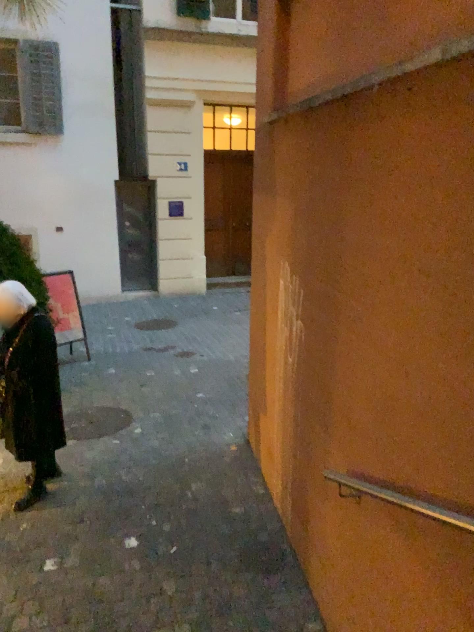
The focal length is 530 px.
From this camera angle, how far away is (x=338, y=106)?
2.19 metres

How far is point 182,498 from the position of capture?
11.8 feet

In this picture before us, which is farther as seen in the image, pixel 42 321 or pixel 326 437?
pixel 42 321

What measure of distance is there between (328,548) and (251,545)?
2.59 ft

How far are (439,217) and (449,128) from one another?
9.5 inches

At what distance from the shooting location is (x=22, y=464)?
12.8 ft

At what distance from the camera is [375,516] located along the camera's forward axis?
6.43 feet

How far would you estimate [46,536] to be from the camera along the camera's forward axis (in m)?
3.22

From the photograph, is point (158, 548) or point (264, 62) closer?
point (158, 548)

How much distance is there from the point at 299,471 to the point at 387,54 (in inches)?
83.6

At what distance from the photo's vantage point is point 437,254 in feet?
4.99

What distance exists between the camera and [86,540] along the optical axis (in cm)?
318

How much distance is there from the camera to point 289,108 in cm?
288

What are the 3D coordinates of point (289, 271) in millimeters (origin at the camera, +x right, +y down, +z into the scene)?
(299, -212, 2980)

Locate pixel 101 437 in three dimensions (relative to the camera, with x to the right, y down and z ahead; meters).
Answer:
(-1.13, 1.08, 4.43)

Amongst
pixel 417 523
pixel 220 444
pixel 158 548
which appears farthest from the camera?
pixel 220 444

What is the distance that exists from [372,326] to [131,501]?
7.79ft

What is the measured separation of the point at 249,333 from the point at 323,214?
5.79 feet

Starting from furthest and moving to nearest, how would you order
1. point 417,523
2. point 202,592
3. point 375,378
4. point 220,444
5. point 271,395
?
point 220,444 > point 271,395 > point 202,592 > point 375,378 > point 417,523

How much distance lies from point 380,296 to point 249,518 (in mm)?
2107

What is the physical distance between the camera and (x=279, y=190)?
3.18 metres

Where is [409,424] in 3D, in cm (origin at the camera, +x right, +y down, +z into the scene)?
(56, 37, 169)

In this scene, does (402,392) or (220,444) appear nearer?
(402,392)
